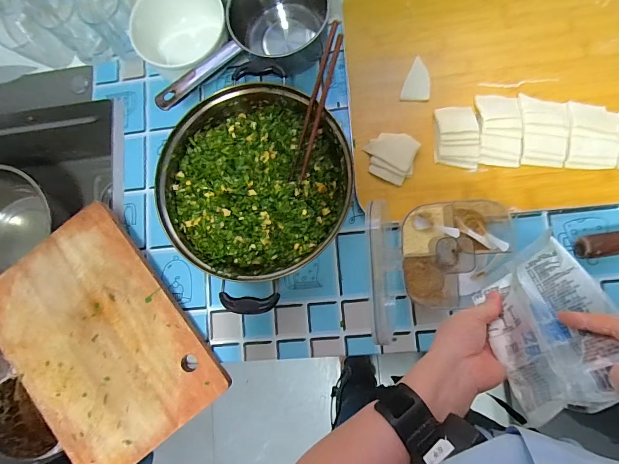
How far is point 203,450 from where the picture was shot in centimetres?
115.5

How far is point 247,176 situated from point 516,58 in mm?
428

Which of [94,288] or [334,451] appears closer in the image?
[334,451]

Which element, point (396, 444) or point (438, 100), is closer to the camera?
point (396, 444)

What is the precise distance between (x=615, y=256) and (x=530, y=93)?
255 millimetres

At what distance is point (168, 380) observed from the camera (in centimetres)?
49.9

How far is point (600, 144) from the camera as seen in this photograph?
1.538ft

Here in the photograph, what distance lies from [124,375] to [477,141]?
0.61 m

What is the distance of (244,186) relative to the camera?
1.601 ft

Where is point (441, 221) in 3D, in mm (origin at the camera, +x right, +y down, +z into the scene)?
(176, -14, 464)

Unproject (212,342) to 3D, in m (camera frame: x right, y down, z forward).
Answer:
(-0.145, 0.165, 0.516)

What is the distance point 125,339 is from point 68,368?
0.297ft

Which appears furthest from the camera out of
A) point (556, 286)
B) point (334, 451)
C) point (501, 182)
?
point (501, 182)

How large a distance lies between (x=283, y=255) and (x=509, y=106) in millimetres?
384

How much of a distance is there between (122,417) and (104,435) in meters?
0.03

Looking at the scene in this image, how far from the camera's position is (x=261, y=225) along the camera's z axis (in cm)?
49.5

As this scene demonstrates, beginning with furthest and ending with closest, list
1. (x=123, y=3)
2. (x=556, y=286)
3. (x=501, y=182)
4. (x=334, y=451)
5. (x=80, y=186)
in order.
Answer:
1. (x=80, y=186)
2. (x=123, y=3)
3. (x=501, y=182)
4. (x=556, y=286)
5. (x=334, y=451)

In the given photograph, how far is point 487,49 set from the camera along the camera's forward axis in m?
0.51

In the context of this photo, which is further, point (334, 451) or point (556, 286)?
point (556, 286)

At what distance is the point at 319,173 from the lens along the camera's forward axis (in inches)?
19.92

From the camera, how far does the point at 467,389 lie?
12.53 inches

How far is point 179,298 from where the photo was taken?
1.756 ft

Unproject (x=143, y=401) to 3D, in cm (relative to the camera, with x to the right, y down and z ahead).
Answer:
(-24.0, 24.5, 50.1)
